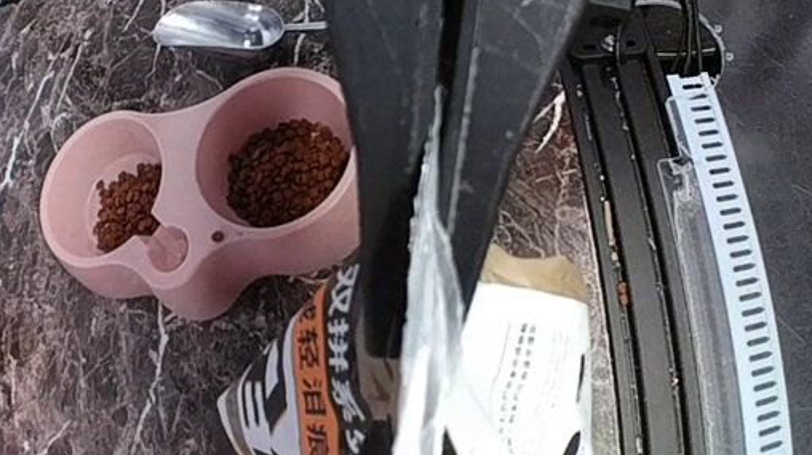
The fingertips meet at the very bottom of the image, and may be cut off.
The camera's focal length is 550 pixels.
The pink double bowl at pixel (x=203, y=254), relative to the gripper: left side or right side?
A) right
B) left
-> B)
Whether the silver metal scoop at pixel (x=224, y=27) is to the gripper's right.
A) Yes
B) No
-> B)
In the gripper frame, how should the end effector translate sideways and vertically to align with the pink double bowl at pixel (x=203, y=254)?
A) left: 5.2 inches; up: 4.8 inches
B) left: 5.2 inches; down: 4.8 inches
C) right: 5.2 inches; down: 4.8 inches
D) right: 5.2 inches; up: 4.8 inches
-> B)
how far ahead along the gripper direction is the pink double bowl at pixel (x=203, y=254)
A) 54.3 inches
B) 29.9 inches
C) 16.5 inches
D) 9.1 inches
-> D)
